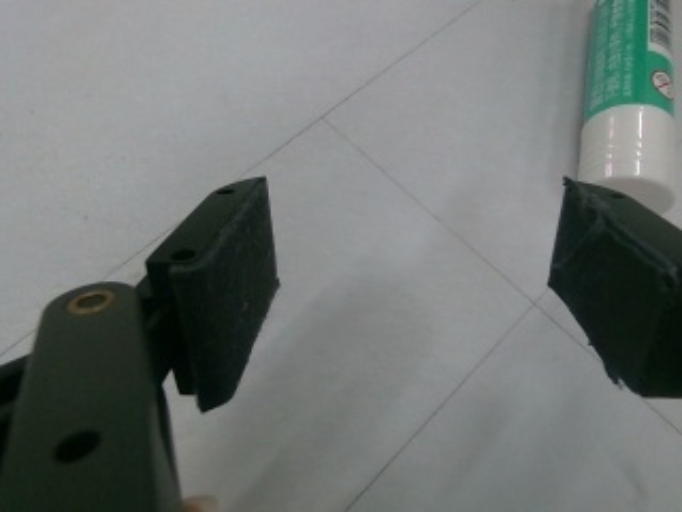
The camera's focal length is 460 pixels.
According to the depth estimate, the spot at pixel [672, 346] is 7 centimeters from the camera.
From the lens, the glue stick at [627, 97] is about 13 centimeters away.
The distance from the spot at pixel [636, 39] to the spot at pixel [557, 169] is 4 centimeters.
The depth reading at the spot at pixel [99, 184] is 15 centimeters.
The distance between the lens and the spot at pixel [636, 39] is 13 centimeters.
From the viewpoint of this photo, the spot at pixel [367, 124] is 16 centimeters away.
